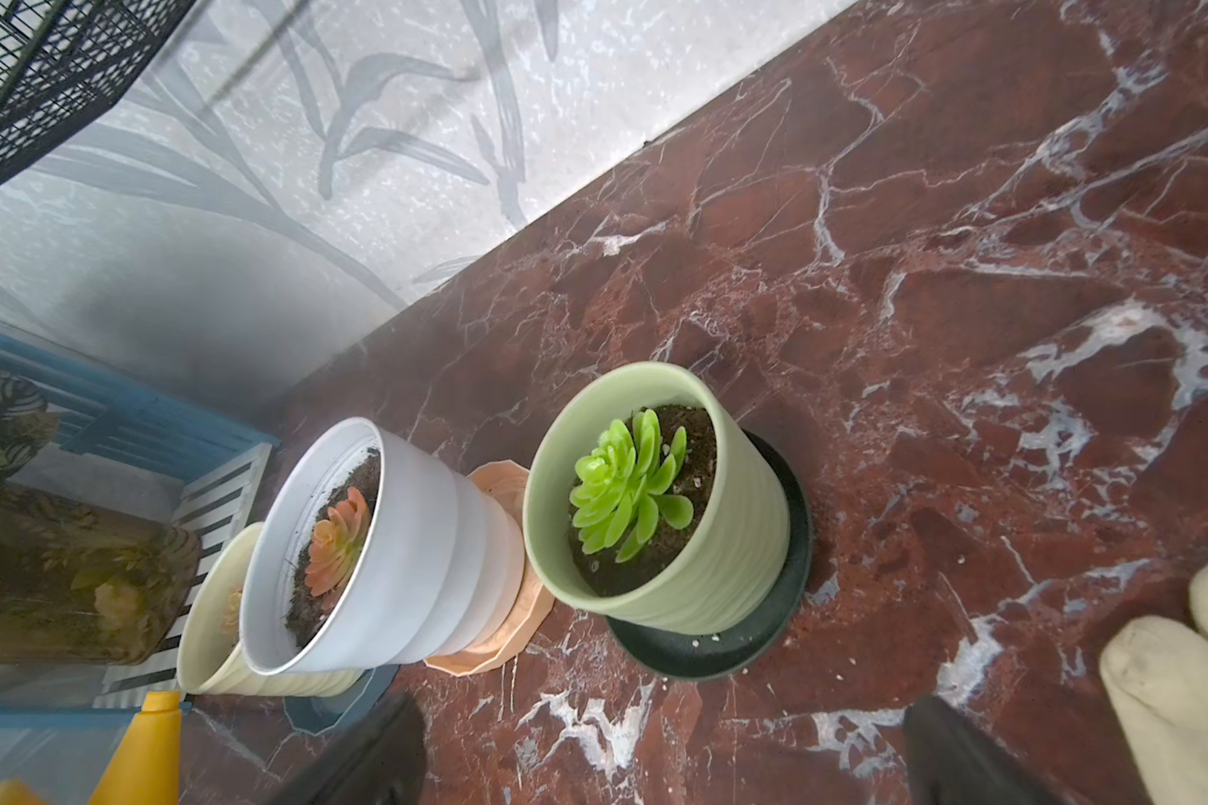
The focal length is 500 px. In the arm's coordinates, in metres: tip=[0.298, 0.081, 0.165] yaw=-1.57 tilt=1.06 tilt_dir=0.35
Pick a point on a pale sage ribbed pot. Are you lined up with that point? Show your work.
Pale sage ribbed pot: at (725, 568)
Going straight down, the gripper lands at: (859, 720)
Offset right in the image ≈ -0.027 m
Offset up in the image ≈ 0.049 m
Image right, in the arm's axes = (cos(yaw), sin(yaw)) = (cos(-1.57), sin(-1.57)) = (0.001, -1.000)
Image up, in the arm's axes = (-sin(yaw), cos(yaw)) = (1.000, 0.001)
Move = offset right × image right + offset up × image up = -0.027 × (0.001, -1.000) + 0.049 × (1.000, 0.001) = (0.049, 0.027) m
New position = tip + move = (0.298, 0.081) + (0.049, 0.027) = (0.347, 0.108) m
Distance to move = √(0.049² + 0.027²) = 0.056 m
Lined up (within 0.02 m)? 0.056 ≥ 0.02, so no
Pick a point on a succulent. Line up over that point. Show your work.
Succulent: at (621, 494)
Going straight down, the gripper lands at: (859, 720)
Offset right in the image ≈ -0.065 m
Offset up in the image ≈ 0.079 m
Image right, in the arm's axes = (cos(yaw), sin(yaw)) = (cos(-1.57), sin(-1.57)) = (0.001, -1.000)
Image up, in the arm's axes = (-sin(yaw), cos(yaw)) = (1.000, 0.001)
Move = offset right × image right + offset up × image up = -0.065 × (0.001, -1.000) + 0.079 × (1.000, 0.001) = (0.079, 0.065) m
New position = tip + move = (0.298, 0.081) + (0.079, 0.065) = (0.377, 0.146) m
Distance to move = √(0.079² + 0.065²) = 0.102 m
Lined up to begin with (within 0.02 m)? 0.102 ≥ 0.02, so no
